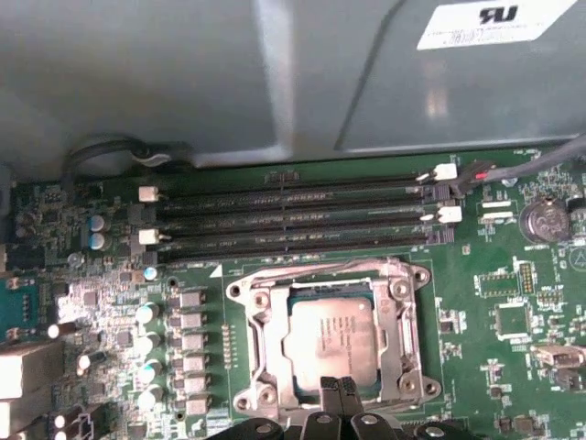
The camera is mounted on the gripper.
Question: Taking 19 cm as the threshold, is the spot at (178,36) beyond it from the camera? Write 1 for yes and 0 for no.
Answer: 0

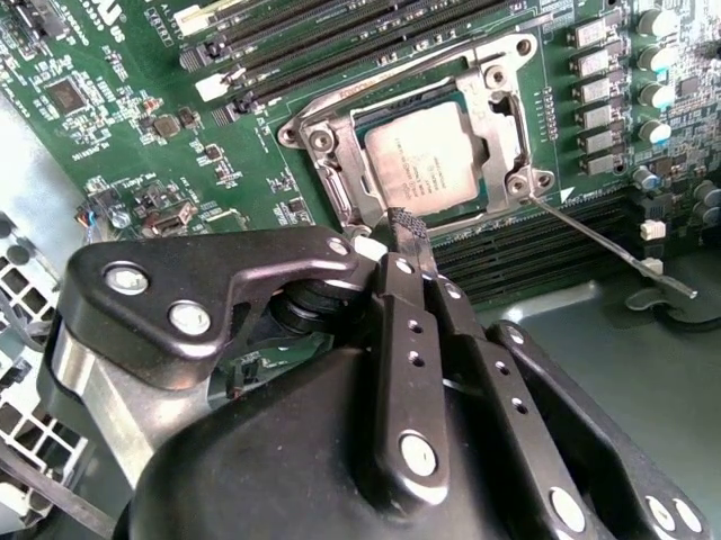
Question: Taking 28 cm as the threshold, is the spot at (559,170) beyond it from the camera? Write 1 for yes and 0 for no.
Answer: 0

